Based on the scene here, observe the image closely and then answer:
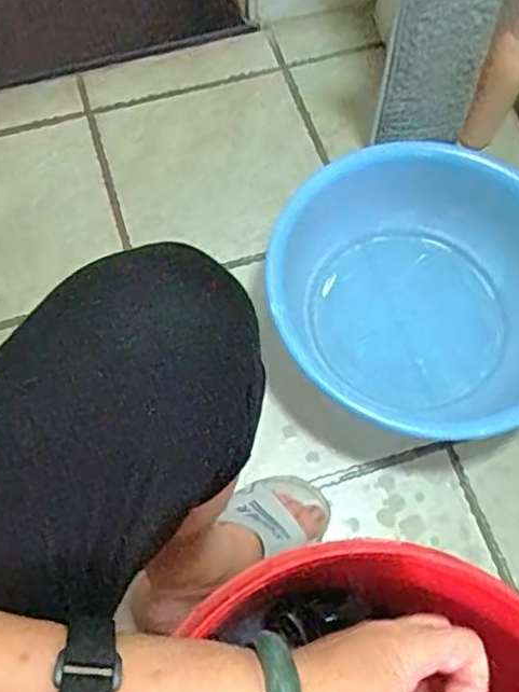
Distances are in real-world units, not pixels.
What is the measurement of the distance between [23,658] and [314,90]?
916 mm

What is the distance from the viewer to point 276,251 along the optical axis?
811 millimetres

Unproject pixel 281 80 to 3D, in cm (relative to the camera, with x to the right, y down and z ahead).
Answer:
(3.2, -39.6, 100.8)

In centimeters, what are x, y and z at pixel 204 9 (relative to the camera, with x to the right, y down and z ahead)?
(-8.4, -51.7, 103.0)

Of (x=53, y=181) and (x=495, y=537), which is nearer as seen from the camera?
(x=495, y=537)

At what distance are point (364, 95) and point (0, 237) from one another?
0.56 m

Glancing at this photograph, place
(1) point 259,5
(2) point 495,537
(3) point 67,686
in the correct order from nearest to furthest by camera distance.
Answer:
(3) point 67,686
(2) point 495,537
(1) point 259,5

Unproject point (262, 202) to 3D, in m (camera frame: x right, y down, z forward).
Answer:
(0.004, -0.198, 0.936)

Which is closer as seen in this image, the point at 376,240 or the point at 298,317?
the point at 298,317

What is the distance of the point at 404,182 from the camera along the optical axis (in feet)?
2.87

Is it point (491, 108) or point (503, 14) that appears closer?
point (503, 14)

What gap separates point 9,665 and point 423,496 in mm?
588

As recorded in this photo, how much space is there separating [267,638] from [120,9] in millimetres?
994

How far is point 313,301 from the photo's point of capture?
0.87 metres

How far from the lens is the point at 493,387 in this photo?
841mm

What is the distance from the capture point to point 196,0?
102.8 centimetres

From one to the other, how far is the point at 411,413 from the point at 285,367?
0.522ft

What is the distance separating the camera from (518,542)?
792mm

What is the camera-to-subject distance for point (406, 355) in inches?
34.04

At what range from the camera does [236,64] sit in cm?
107.7

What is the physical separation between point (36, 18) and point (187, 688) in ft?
3.43

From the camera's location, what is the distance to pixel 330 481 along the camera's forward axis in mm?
802

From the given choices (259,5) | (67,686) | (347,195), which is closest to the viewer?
(67,686)
